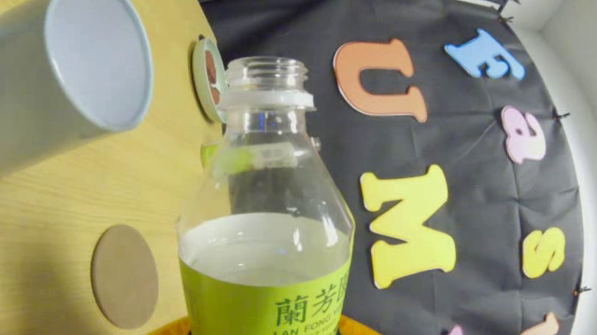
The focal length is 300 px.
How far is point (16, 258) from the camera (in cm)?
13.5
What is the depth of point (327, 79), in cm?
76.5
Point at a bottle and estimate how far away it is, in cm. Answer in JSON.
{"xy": [265, 226], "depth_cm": 8.8}
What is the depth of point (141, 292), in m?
0.287
